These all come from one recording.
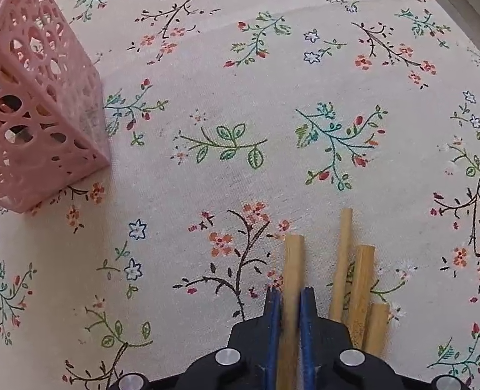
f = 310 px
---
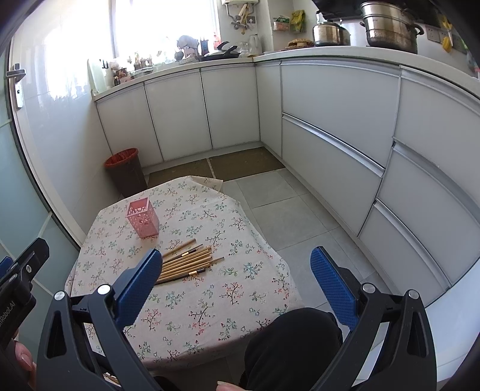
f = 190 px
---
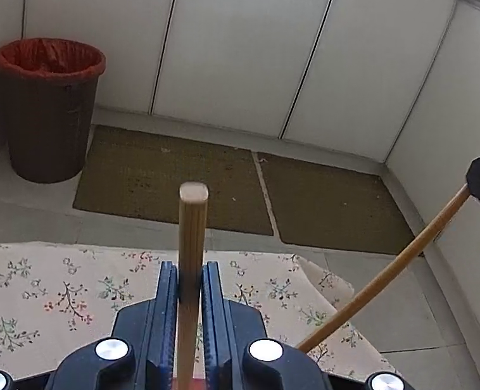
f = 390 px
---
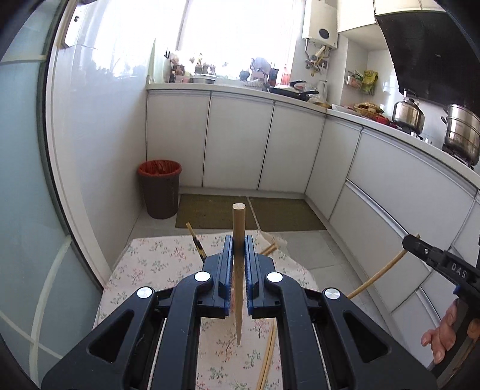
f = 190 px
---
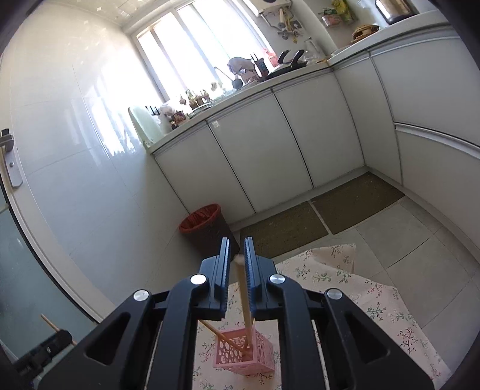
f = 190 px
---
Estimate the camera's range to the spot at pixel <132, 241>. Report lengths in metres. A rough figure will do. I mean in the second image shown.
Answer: 0.52 metres
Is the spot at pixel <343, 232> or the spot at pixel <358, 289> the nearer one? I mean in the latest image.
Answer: The spot at pixel <358, 289>
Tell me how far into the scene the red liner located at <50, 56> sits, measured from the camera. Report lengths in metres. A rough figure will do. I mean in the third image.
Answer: 0.85 metres
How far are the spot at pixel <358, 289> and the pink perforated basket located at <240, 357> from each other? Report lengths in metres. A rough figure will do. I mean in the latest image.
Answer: 0.27 metres
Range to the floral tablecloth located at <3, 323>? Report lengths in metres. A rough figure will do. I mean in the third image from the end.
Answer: 0.33 metres
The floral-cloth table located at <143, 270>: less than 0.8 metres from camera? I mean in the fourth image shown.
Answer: Yes
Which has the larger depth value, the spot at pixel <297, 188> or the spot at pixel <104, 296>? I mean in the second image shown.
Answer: The spot at pixel <297, 188>
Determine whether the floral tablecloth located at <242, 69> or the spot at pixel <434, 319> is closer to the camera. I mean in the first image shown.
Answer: The spot at pixel <434, 319>
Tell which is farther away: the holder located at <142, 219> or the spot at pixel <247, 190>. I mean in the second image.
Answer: The spot at pixel <247, 190>
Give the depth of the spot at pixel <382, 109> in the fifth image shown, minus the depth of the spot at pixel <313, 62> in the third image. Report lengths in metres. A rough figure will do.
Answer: -0.49 metres
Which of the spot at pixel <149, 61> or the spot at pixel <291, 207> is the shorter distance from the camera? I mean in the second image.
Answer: The spot at pixel <291, 207>
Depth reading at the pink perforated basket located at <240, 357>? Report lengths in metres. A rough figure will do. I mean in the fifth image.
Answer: 0.25 metres
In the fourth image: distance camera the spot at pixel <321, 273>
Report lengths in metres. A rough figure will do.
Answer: 0.84 metres
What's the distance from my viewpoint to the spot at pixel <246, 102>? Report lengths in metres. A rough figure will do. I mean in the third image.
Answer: 1.11 metres
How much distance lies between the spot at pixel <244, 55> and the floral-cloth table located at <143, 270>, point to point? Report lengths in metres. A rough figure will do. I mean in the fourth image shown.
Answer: 1.80 metres
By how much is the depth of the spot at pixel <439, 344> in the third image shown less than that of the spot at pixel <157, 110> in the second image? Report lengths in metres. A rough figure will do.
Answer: 0.28 metres
